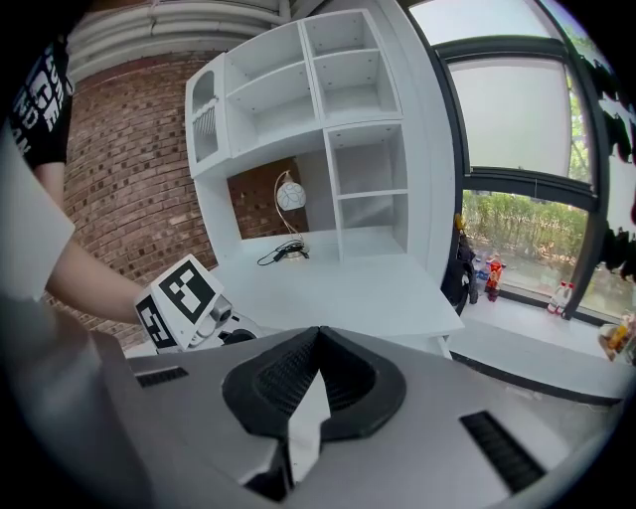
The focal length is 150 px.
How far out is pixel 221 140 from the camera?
512 millimetres

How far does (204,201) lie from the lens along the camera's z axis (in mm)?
695

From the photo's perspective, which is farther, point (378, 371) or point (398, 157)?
point (398, 157)

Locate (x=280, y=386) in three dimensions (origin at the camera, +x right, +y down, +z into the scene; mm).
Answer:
(-18, 64, 57)

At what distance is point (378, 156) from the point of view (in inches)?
27.04

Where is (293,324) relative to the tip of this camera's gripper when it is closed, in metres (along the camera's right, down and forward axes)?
(-0.051, 0.117, 0.223)

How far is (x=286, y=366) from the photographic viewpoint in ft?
0.204

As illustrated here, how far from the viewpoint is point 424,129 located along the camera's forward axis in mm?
467

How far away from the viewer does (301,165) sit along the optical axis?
4.103ft

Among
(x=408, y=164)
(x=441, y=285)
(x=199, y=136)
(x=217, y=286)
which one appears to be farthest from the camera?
(x=441, y=285)

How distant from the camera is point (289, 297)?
17.13 inches

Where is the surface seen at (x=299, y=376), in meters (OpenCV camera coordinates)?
(-0.011, 0.072, 0.072)

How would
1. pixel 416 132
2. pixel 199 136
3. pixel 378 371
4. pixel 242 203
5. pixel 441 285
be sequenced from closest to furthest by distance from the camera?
1. pixel 378 371
2. pixel 416 132
3. pixel 199 136
4. pixel 441 285
5. pixel 242 203

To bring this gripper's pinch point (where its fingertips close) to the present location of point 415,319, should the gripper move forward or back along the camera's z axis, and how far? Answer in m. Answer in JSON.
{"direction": "forward", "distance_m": 0.170}

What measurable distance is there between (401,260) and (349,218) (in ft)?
1.747

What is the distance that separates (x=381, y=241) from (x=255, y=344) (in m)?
0.771

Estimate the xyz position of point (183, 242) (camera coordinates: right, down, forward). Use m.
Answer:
(-0.929, -0.071, 0.826)

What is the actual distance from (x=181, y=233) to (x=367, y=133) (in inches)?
47.90

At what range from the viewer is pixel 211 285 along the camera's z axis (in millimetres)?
154

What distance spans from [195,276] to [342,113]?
2.944ft

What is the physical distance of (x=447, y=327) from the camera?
232mm

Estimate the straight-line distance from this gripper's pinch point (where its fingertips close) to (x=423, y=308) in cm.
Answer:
32.7

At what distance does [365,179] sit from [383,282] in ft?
2.057

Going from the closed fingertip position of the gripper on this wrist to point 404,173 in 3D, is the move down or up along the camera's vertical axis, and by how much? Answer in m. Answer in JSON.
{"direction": "up", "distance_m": 0.341}

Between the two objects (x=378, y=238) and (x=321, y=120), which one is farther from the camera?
(x=378, y=238)

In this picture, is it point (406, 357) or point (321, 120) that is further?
point (321, 120)

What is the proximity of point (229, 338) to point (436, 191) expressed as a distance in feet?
2.851
